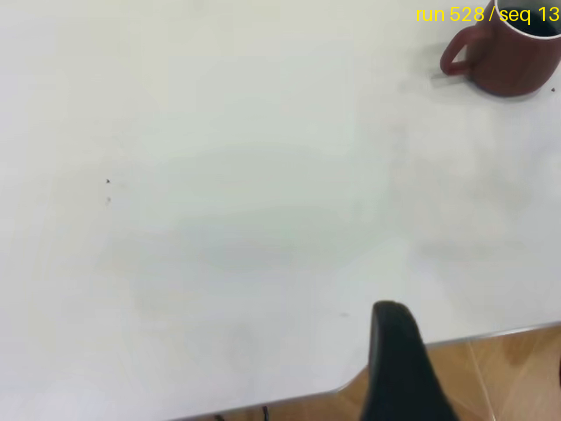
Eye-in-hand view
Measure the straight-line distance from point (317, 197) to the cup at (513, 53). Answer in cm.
22.6 cm.
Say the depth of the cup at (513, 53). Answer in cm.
50.6 cm.
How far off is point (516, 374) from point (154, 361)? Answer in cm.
113.6 cm.
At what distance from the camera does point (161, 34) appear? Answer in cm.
60.7 cm.
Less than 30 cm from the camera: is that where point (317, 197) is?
No.
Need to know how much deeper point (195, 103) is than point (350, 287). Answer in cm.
8.5 cm.
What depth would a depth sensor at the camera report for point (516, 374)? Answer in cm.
132.9 cm.
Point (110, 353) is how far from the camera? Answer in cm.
45.9 cm.
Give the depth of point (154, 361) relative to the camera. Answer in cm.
45.5 cm.
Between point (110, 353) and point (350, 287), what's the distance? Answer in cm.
21.4 cm.
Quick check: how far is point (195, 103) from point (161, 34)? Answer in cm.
10.4 cm.
